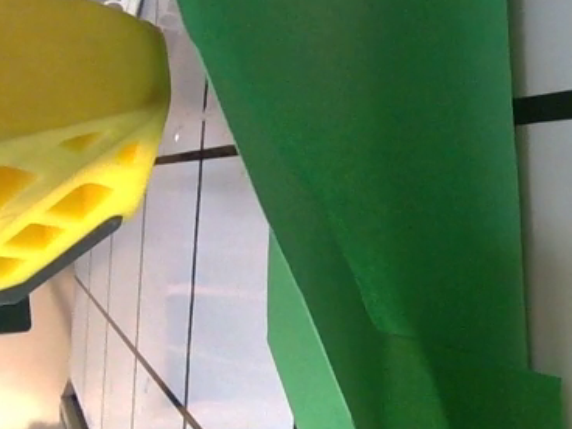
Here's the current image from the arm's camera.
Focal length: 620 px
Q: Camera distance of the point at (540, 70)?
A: Somewhere near 0.085 m.
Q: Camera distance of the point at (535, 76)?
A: Somewhere near 0.086 m.
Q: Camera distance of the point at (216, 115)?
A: Somewhere near 0.226 m.
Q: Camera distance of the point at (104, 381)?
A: Somewhere near 0.427 m.
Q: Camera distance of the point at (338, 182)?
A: Somewhere near 0.102 m.
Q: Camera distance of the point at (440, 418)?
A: Somewhere near 0.091 m.
